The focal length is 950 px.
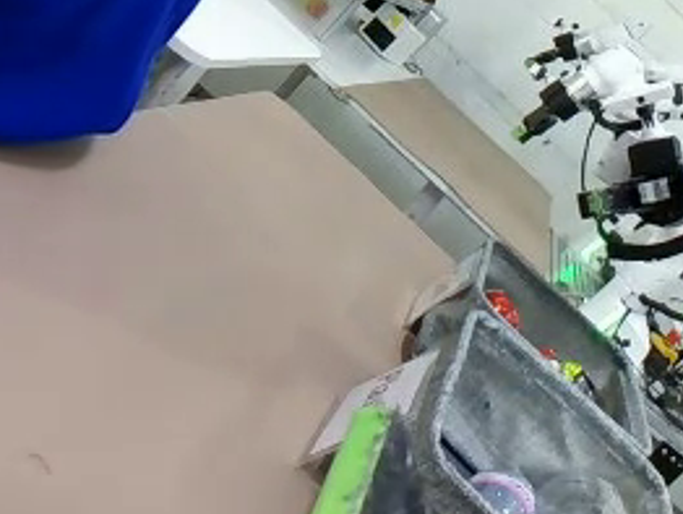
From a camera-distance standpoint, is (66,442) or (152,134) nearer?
(66,442)

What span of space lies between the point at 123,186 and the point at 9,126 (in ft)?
0.413

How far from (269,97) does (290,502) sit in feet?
2.273

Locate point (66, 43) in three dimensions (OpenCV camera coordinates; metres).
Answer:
(-0.173, -0.127, 0.560)

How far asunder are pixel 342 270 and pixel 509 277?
24.7 centimetres

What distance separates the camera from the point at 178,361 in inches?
22.53

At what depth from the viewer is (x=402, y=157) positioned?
1.972 metres

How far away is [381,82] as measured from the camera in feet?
7.631

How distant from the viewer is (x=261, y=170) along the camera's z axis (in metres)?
0.939

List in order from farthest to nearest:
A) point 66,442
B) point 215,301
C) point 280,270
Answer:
1. point 280,270
2. point 215,301
3. point 66,442

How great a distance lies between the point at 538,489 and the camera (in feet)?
2.412

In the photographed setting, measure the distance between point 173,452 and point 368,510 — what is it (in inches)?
15.52

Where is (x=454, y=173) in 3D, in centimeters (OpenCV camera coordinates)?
(25.6, -18.9, 213.6)

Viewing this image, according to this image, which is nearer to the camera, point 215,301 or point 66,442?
point 66,442

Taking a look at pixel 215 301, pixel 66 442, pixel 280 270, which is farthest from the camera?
pixel 280 270

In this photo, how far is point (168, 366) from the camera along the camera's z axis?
1.831 feet

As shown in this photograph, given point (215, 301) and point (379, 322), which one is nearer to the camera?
point (215, 301)

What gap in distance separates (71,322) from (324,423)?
19.5 cm

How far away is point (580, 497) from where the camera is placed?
2.422 feet

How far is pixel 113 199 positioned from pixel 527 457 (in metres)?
0.374

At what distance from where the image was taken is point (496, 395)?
745 mm

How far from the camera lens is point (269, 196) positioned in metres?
0.897

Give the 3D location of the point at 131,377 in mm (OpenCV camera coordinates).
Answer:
(-119, 68, 526)
